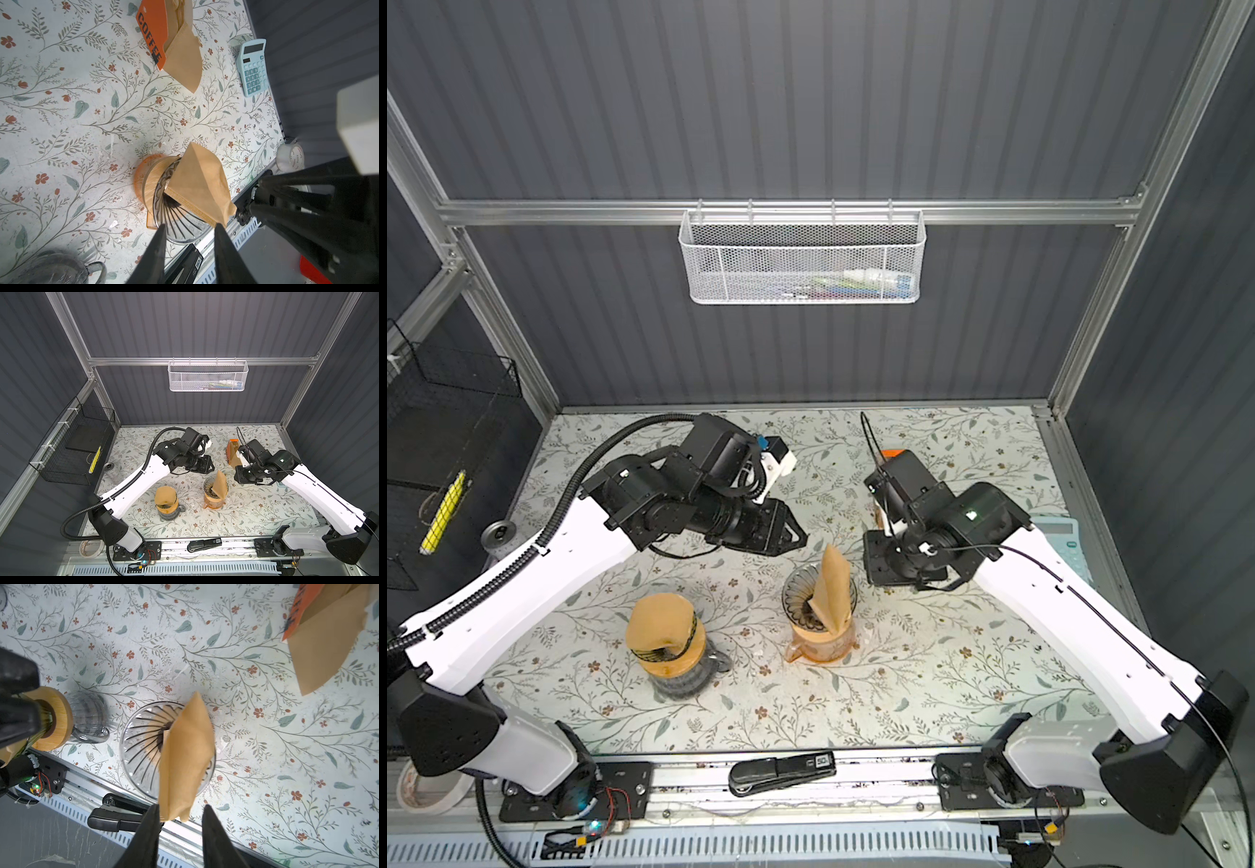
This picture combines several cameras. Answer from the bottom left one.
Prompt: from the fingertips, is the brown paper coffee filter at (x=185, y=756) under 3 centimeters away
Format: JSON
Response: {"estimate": false}

